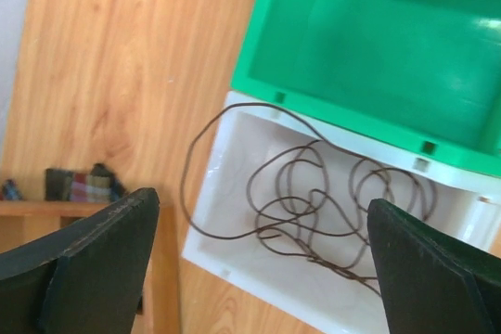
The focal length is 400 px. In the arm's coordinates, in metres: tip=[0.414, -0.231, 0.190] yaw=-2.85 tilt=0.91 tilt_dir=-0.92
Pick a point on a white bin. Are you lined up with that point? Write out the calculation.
White bin: at (328, 301)
Going straight down, the gripper lands at: (355, 170)
Error right in the picture ≈ -0.003 m
Error up in the picture ≈ -0.080 m
Picture right, in the arm's axes = (cos(yaw), sin(yaw)) = (cos(-2.85), sin(-2.85)) = (-0.958, -0.287)
Picture up, in the arm's axes = (-sin(yaw), cos(yaw)) = (0.287, -0.958)
Move = error right × picture right + error up × picture up = -0.003 × (-0.958, -0.287) + (-0.080) × (0.287, -0.958) = (-0.020, 0.078) m
New position = tip + move = (0.414, -0.231) + (-0.020, 0.078) = (0.394, -0.153) m
Length of the move = √((-0.020)² + 0.078²) = 0.081 m
Lined up (within 0.02 m)? 0.081 ≥ 0.02, so no
